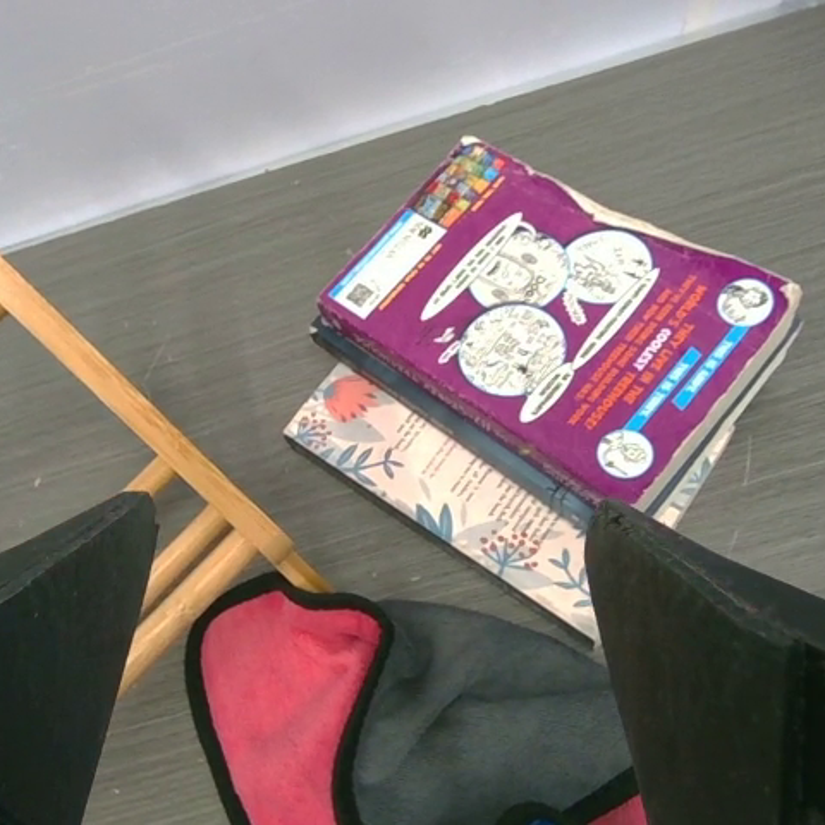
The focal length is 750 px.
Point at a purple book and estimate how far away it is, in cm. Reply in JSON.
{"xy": [583, 330], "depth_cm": 35.2}
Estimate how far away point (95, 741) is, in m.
0.121
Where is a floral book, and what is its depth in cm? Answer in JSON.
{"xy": [354, 430], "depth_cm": 40.3}
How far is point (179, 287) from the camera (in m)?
0.514
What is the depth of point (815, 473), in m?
0.365
